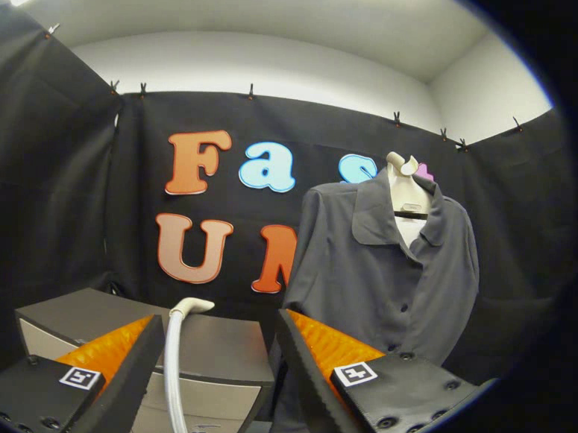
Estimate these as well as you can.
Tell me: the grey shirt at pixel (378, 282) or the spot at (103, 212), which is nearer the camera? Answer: grey shirt at pixel (378, 282)
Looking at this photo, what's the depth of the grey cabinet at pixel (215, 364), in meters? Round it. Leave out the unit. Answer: 0.37
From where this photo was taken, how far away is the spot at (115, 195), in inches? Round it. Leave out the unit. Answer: 36
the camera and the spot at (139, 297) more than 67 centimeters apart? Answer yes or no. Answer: Yes
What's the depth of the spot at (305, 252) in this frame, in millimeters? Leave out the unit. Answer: 421
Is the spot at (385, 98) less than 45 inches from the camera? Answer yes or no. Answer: No
